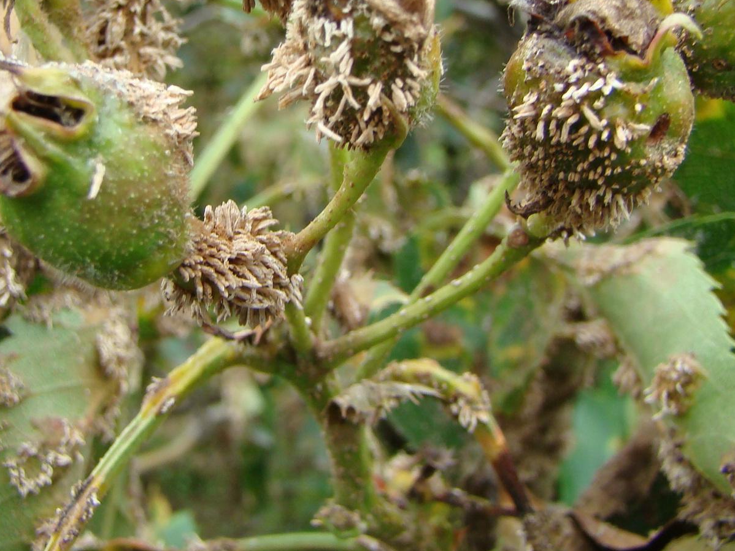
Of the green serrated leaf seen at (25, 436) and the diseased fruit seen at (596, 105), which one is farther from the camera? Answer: the green serrated leaf
